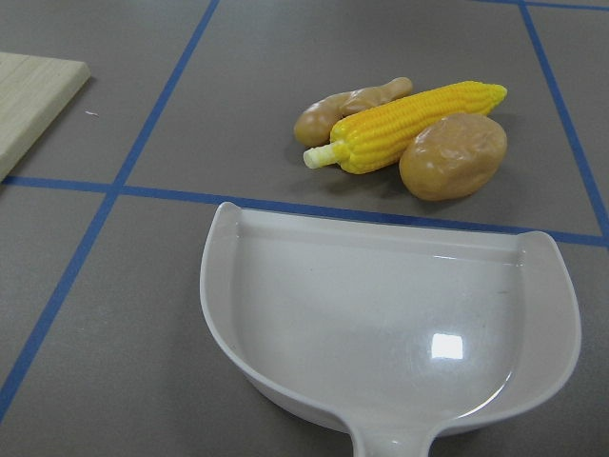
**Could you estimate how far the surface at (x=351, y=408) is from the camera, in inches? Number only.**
10.3

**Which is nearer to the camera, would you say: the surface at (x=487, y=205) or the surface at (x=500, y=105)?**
surface at (x=487, y=205)

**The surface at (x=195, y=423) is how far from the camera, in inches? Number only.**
10.1

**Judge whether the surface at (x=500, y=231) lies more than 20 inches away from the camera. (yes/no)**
no

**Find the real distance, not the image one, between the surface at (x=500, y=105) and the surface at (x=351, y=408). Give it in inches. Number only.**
13.3

